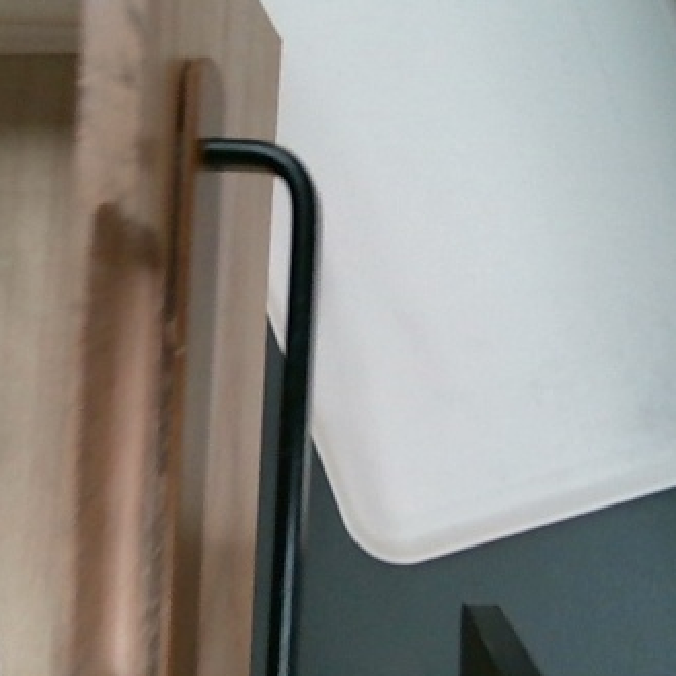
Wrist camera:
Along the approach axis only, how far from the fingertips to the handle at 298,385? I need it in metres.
0.048
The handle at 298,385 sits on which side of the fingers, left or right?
right
